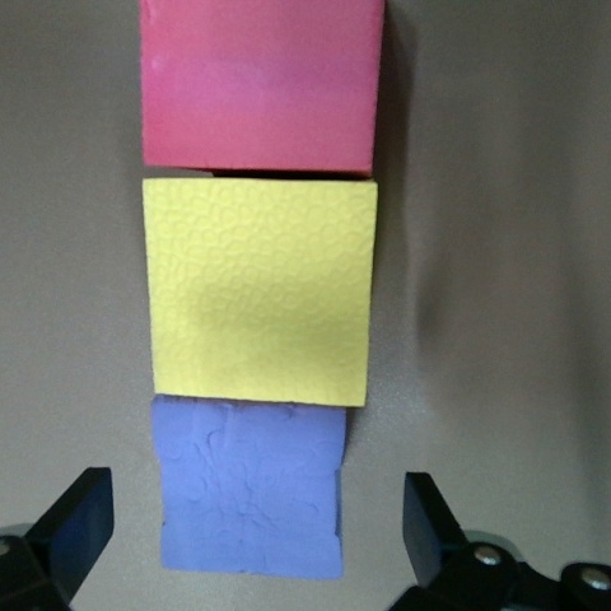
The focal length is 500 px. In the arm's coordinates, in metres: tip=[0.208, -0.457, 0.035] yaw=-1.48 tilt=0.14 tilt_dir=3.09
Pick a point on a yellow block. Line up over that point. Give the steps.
Yellow block: at (259, 264)
Where the gripper would land: (259, 497)
Offset right in the picture ≈ 0.004 m
Offset up in the picture ≈ 0.081 m
Picture right, in the arm's axes = (cos(yaw), sin(yaw)) = (cos(-1.48), sin(-1.48)) = (0.091, -0.996)
Picture up, in the arm's axes = (-sin(yaw), cos(yaw)) = (0.996, 0.091)
Move = offset right × picture right + offset up × picture up = 0.004 × (0.091, -0.996) + 0.081 × (0.996, 0.091) = (0.081, 0.003) m
Goal = tip + move = (0.208, -0.457) + (0.081, 0.003) = (0.289, -0.454) m
Length of the move = √(0.081² + 0.003²) = 0.081 m
Lined up to begin with (within 0.02 m)? 0.081 ≥ 0.02, so no
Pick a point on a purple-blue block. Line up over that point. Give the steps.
Purple-blue block: at (251, 470)
Where the gripper would land: (259, 497)
Offset right in the picture ≈ 0.000 m
Offset up in the picture ≈ 0.020 m
Picture right, in the arm's axes = (cos(yaw), sin(yaw)) = (cos(-1.48), sin(-1.48)) = (0.091, -0.996)
Picture up, in the arm's axes = (-sin(yaw), cos(yaw)) = (0.996, 0.091)
Move = offset right × picture right + offset up × picture up = 0.000 × (0.091, -0.996) + 0.020 × (0.996, 0.091) = (0.020, 0.002) m
Goal = tip + move = (0.208, -0.457) + (0.020, 0.002) = (0.228, -0.455) m
Length of the move = √(0.020² + 0.002²) = 0.02010 m
Lined up to begin with (within 0.02 m)? 0.02010 ≥ 0.02, so no
